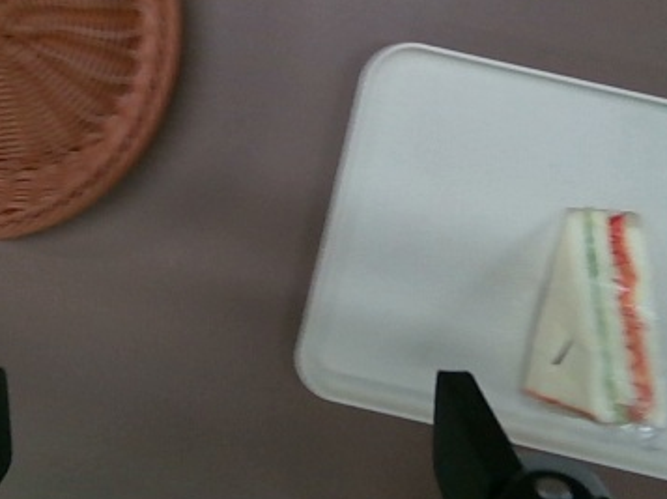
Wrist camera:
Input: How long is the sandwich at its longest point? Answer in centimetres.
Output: I'd say 14.1 cm.
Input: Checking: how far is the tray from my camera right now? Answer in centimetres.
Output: The camera is 51.0 cm from the tray.
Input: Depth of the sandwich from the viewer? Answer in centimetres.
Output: It's about 45.1 cm away.
